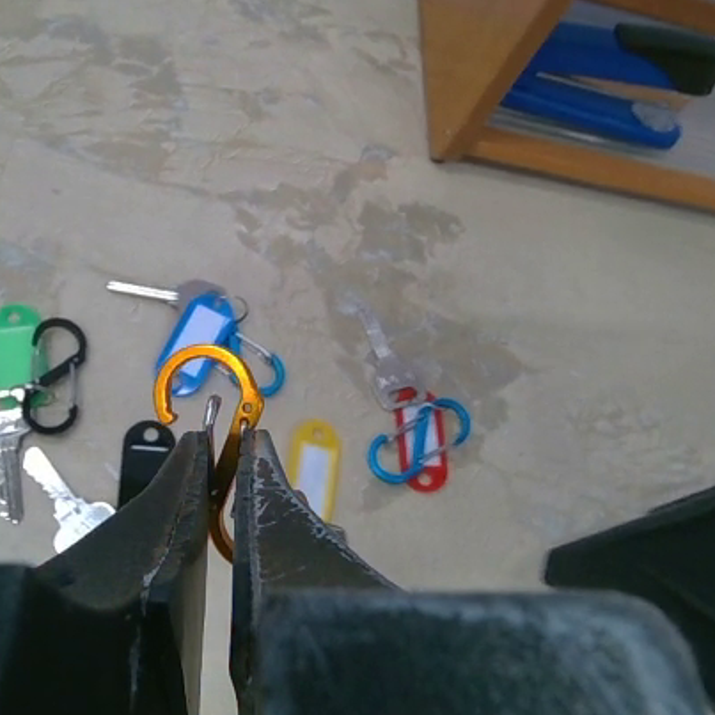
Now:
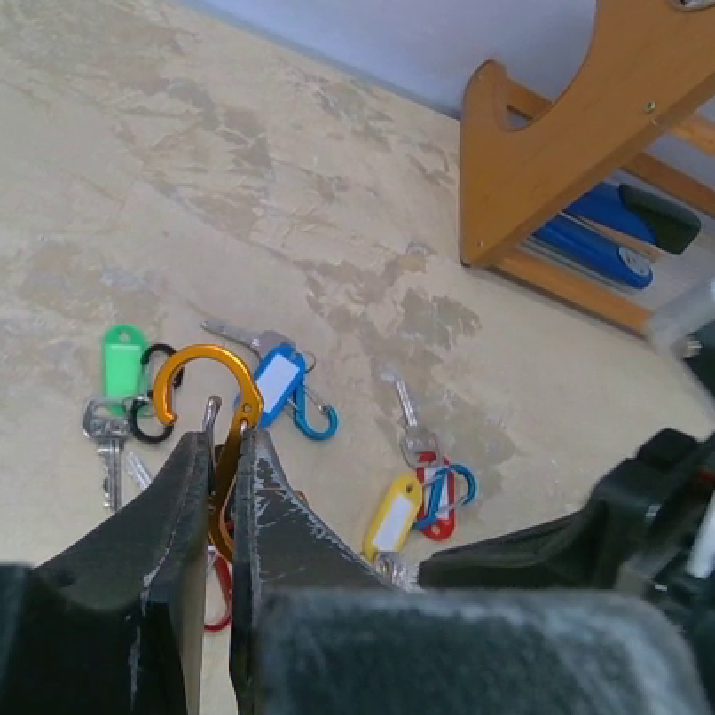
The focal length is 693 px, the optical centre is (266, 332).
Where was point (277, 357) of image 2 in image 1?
[198, 309]
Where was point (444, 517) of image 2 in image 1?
[434, 463]
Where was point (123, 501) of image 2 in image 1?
[26, 507]
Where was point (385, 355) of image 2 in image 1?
[343, 284]
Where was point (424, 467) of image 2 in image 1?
[403, 407]
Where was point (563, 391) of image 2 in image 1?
[579, 288]
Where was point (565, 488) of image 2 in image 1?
[592, 404]
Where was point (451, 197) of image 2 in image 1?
[412, 87]
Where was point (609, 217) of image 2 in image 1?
[608, 68]
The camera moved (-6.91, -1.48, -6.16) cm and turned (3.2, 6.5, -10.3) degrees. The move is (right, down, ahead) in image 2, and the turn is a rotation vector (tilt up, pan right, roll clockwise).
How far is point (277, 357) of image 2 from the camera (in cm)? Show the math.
Match in image 1: (198, 309)
Lens distortion: small
Corrected for the turn = (198, 309) rotated by (-3.2, -6.5, 10.3) degrees = (120, 328)
Disparity in x = 120 - 277 = -157 px
Pixels from centre = 120 - 266 = -146 px
Depth = (focal length * move right - pixels from centre * move ahead) / disparity = (693 * (-6.91) - (-146) * (-6.16)) / (-157) = (-4788.63 - 899.36) / (-157) = -5687.99 / (-157) = 36.2 cm
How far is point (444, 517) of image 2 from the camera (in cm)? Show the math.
Match in image 1: (434, 463)
Lens distortion: small
Corrected for the turn = (434, 463) rotated by (-3.2, -6.5, 10.3) degrees = (325, 521)
Disparity in x = 325 - 444 = -119 px
Pixels from centre = 325 - 266 = 59 px
Depth = (focal length * move right - pixels from centre * move ahead) / disparity = (693 * (-6.91) - 59 * (-6.16)) / (-119) = (-4788.63 - (-363.44)) / (-119) = -4425.19 / (-119) = 37.2 cm
